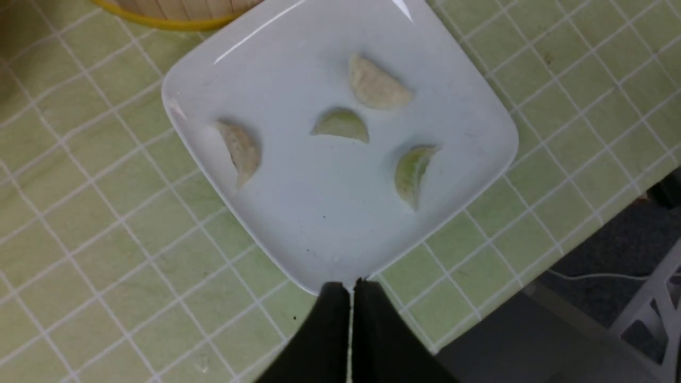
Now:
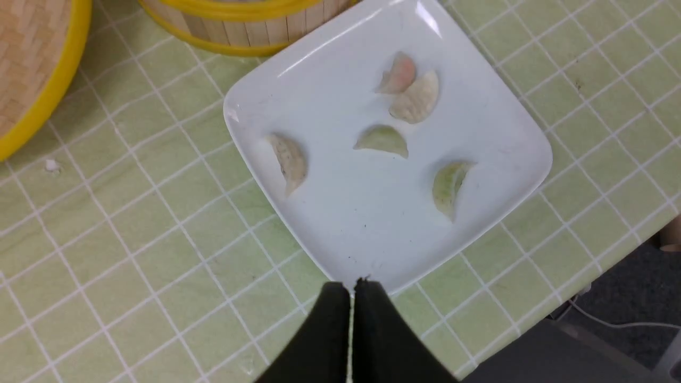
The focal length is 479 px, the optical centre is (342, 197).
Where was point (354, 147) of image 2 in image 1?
[311, 132]
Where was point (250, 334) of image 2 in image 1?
[203, 332]
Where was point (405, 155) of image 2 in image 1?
[366, 140]
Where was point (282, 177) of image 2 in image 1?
[233, 168]
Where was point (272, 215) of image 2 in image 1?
[223, 208]
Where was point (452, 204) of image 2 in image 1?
[415, 192]
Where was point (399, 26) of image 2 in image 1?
out of view
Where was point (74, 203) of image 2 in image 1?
[1, 200]
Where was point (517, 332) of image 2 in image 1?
[478, 317]
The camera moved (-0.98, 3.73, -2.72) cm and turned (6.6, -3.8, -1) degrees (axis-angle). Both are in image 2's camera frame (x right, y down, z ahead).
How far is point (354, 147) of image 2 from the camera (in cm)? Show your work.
Match in image 1: (311, 132)
Lens distortion: small
Corrected for the turn = (311, 132) rotated by (-6.6, 3.8, 1) degrees = (344, 187)
Disparity in y = 187 − 147 = 40 px
Pixels from centre = 187 − 197 = -10 px
Depth = (focal length × move down − pixels from centre × move ahead) / disparity = (479 × 3.73 − (-10) × (-2.72)) / 40 = (1786.67 − 27.2) / 40 = 1759.47 / 40 = 44.0 cm
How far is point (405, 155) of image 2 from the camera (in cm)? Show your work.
Match in image 1: (366, 140)
Lens distortion: small
Corrected for the turn = (366, 140) rotated by (-6.6, 3.8, 1) degrees = (398, 196)
Disparity in y = 196 − 155 = 41 px
Pixels from centre = 196 − 197 = -1 px
Depth = (focal length × move down − pixels from centre × move ahead) / disparity = (479 × 3.73 − (-1) × (-2.72)) / 41 = (1786.67 − 2.72) / 41 = 1783.95 / 41 = 43.5 cm
